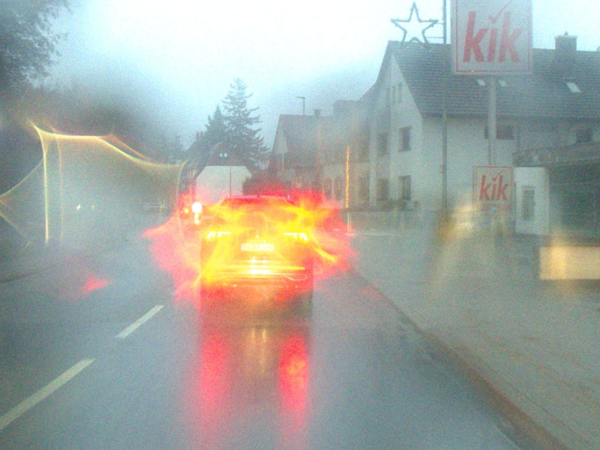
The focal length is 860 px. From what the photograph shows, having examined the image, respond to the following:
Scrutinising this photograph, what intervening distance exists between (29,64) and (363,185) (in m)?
47.3

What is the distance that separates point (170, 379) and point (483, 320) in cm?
494

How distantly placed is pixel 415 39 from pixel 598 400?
682 inches

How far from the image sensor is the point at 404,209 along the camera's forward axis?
161 ft

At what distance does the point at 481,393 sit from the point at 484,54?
15673 millimetres

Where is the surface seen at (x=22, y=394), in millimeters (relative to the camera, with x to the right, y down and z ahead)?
(-2120, 1232, 6575)

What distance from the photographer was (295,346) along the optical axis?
12852 mm

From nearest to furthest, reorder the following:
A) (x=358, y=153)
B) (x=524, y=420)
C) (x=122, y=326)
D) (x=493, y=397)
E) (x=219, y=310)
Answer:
1. (x=524, y=420)
2. (x=493, y=397)
3. (x=122, y=326)
4. (x=219, y=310)
5. (x=358, y=153)

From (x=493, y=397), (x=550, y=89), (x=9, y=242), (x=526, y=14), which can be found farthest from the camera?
(x=550, y=89)

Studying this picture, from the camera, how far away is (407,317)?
1176 cm

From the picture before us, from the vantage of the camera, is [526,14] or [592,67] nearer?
[526,14]

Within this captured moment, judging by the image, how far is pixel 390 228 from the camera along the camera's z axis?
144 feet

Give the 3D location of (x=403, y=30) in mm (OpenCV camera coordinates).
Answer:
(2727, -4906, 22801)

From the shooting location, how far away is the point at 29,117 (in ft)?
67.9

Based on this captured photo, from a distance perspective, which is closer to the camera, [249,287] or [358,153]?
[249,287]

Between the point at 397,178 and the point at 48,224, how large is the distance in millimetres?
22240

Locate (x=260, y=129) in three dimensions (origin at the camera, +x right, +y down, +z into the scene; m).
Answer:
(-0.58, -1.35, 12.82)

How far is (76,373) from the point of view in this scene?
25.1 feet

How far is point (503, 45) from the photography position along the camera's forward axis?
21.7 m

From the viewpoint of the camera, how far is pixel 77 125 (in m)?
23.3

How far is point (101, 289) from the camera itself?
1475 centimetres

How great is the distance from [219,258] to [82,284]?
16.3ft
